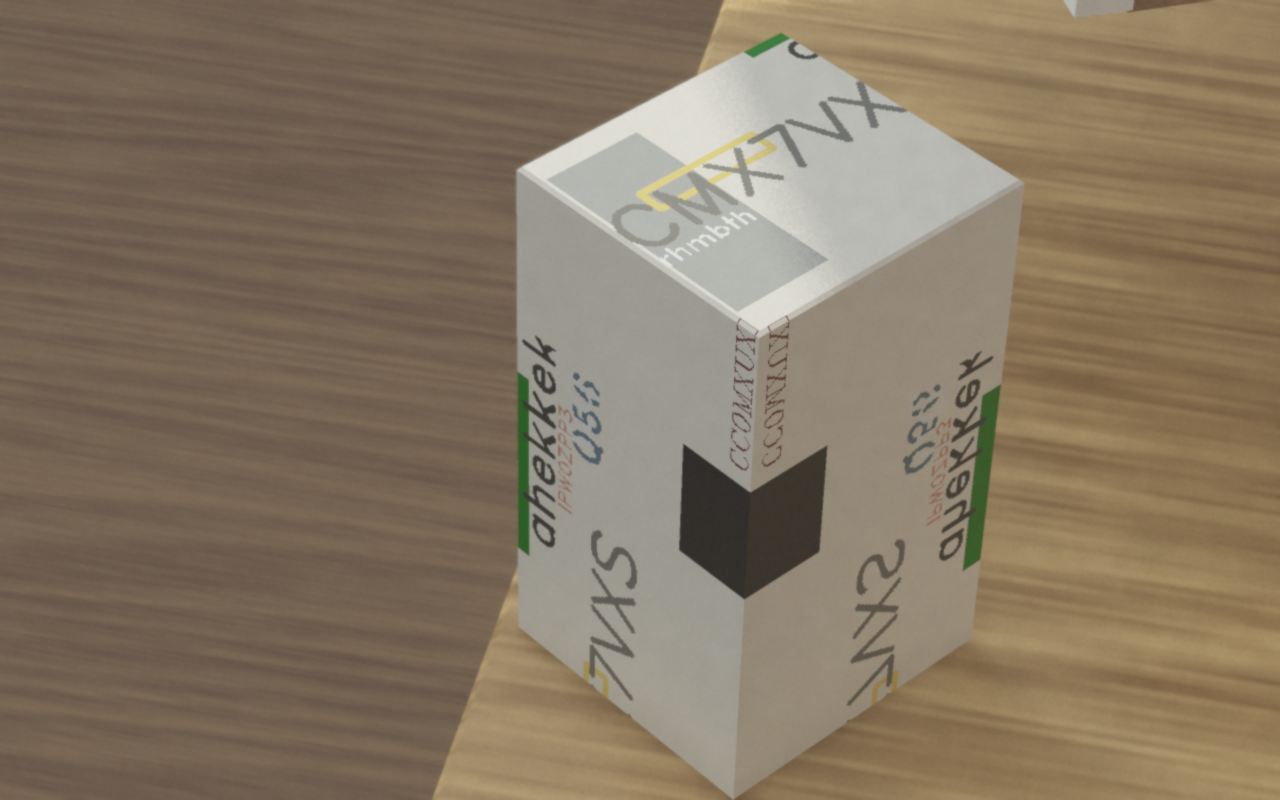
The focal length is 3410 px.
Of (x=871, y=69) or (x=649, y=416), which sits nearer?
(x=649, y=416)

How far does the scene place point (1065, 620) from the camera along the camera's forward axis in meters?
0.745

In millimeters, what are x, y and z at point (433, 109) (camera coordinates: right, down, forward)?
(-131, -184, 2156)

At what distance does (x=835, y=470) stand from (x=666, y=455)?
0.033 m

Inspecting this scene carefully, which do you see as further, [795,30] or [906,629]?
[795,30]

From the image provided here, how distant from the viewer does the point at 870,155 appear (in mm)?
663

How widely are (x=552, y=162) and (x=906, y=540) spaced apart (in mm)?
110

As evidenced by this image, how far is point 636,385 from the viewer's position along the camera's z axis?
0.660 m

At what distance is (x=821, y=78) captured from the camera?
68.2cm

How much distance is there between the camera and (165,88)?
85.33 inches

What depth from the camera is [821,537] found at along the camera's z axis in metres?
0.673

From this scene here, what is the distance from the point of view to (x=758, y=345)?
0.622 m

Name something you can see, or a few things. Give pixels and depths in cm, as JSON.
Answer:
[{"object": "box", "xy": [757, 403], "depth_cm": 63.2}]

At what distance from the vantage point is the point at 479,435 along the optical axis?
6.299 ft

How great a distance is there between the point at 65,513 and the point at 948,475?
122.9cm

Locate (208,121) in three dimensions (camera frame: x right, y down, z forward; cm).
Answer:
(-27.1, -17.5, 214.1)

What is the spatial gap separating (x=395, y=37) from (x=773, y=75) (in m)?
1.554

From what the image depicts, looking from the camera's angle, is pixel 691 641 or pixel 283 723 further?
pixel 283 723
